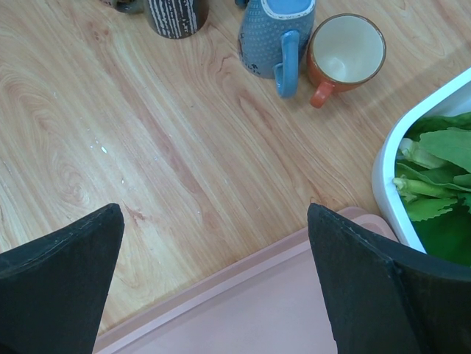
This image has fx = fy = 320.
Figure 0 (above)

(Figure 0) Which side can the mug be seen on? right
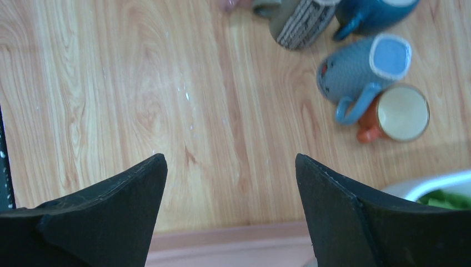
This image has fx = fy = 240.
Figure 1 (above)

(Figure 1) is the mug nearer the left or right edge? right
